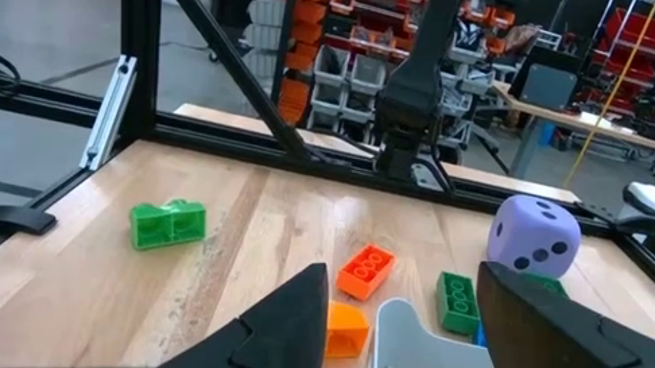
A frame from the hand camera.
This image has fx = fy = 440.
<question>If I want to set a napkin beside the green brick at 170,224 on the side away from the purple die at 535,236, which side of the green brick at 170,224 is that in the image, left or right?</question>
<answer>Left.</answer>
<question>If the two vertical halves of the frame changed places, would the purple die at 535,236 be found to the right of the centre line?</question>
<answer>No.</answer>
